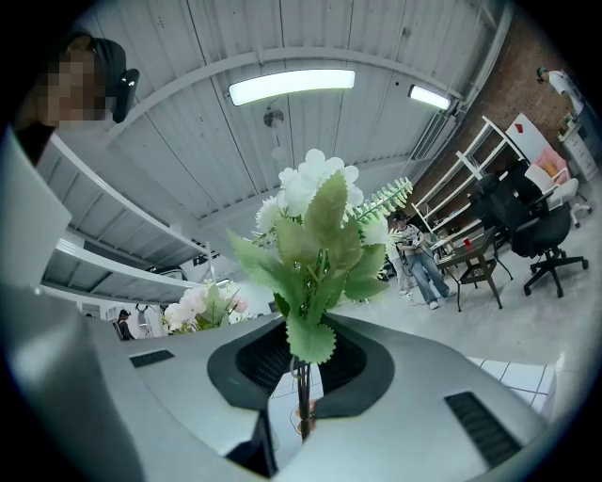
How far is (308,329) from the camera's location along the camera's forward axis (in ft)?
0.269

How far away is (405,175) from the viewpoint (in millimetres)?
3401

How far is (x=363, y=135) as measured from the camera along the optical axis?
2.008 m

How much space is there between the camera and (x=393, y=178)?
3446mm

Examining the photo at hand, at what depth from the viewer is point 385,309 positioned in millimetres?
2770

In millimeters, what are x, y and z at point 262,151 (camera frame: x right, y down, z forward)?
(-558, -1260, 1733)

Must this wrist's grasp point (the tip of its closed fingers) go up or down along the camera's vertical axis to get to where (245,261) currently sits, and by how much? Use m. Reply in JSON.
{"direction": "up", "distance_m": 0.041}

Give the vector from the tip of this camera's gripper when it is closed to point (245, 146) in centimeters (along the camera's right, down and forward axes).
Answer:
(-74.6, -129.2, 145.4)

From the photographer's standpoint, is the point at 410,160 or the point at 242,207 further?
the point at 410,160

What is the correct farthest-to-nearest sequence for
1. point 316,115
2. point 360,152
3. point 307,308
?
1. point 360,152
2. point 316,115
3. point 307,308

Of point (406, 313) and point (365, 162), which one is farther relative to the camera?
point (365, 162)

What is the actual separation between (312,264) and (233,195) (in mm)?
2557

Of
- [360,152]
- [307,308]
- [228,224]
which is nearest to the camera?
[307,308]

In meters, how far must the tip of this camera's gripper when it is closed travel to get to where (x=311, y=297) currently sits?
0.026

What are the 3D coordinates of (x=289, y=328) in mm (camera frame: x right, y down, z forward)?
(-8, 50, 75)

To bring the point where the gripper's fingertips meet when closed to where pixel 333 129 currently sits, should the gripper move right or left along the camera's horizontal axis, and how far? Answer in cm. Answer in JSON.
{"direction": "right", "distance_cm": 46.1}

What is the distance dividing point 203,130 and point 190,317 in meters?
1.940

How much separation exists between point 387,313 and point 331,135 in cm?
346.1

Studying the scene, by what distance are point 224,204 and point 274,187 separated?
950 millimetres

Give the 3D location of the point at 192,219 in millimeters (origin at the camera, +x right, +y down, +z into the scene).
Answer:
(-1945, -387, 2107)

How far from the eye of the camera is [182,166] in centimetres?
137.0

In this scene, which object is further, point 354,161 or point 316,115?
point 354,161

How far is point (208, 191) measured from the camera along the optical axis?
1.907m

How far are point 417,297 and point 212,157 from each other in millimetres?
4232

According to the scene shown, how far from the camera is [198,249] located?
1.295 m

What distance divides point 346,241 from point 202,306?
0.228 meters

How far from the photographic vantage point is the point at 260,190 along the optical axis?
7.814 feet
